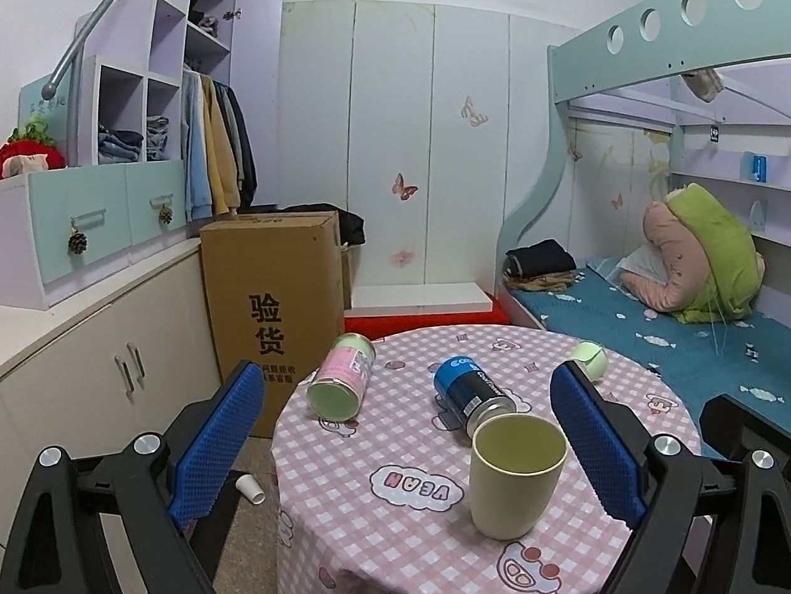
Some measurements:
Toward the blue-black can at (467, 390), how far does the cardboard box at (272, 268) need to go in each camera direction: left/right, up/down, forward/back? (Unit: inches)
19.8 inches right, 4.8 inches down, 29.6 inches back
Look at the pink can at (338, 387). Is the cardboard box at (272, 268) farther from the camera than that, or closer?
Farther
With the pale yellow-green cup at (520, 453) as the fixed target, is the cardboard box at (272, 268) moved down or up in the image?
Down
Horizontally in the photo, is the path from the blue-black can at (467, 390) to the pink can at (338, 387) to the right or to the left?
Left
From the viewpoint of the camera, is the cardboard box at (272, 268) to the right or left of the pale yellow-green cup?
Left
